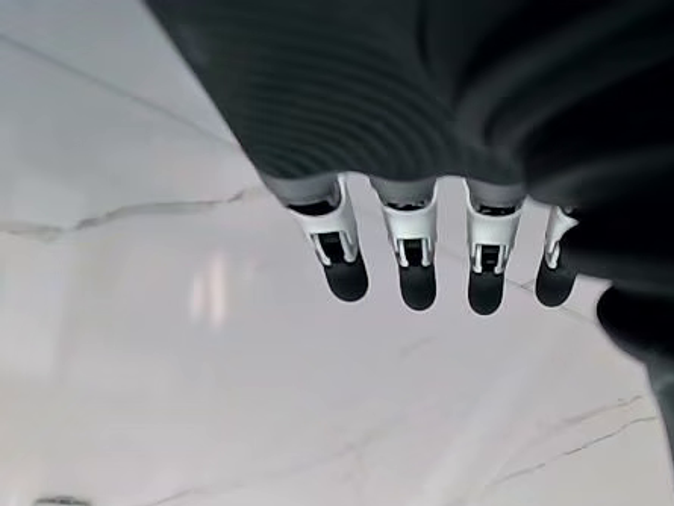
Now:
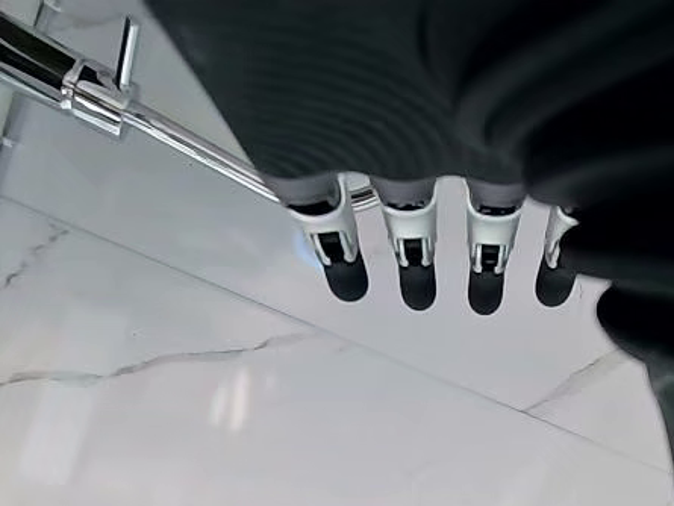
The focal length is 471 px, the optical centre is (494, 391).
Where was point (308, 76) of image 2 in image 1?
on the gripper
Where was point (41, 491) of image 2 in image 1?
[19, 361]
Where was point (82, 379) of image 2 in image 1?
[42, 237]
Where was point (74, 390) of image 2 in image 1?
[36, 249]
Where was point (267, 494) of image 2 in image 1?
[258, 369]
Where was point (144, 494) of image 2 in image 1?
[129, 366]
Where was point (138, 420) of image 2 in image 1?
[111, 285]
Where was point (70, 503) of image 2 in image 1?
[52, 374]
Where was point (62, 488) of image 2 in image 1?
[41, 358]
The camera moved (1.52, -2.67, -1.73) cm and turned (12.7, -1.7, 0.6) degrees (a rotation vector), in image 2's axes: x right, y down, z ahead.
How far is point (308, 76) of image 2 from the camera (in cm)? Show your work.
Same point in image 1: it moves with the camera, so can't triangulate
Depth by eye: about 6.0 cm
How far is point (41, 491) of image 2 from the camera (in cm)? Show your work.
Same point in image 1: (19, 361)
Lens distortion: small
Without the rotation = (19, 361) rotated by (-12.7, 1.7, -0.6) degrees = (41, 470)
Disparity in y = 470 - 491 = -21 px
Pixels from centre = 470 - 391 = 79 px
Depth = (focal length * move down - pixels from centre * move ahead) / disparity = (471 * (-2.67) - 79 * (-1.73)) / (-21) = (-1257.57 - (-136.67)) / (-21) = -1120.9 / (-21) = 53.4 cm
